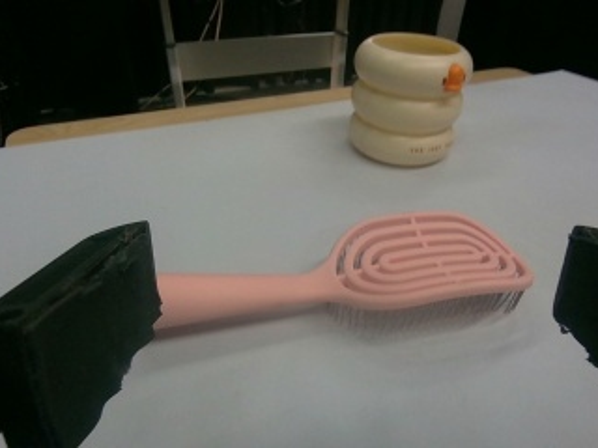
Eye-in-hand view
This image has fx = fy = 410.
Looking at this photo, is point 413,103 or point 582,47 farther from where the picture was taken?
Answer: point 582,47
Looking at this photo, is point 230,239 or point 464,81 farther from where the picture was taken?
Answer: point 464,81
What's the as-the-crow-flies distance from point 413,103 to point 337,198 (m)? Number only.
Answer: 0.104
Along the viewing direction, how far away is point 490,221 (m)? Number only.
Answer: 0.310
What distance separates point 582,47 from point 518,211 (m)? Number only.
Answer: 0.770
what is distance of point 337,198 to the camera
Report lengths in m. Number only.
Answer: 0.332
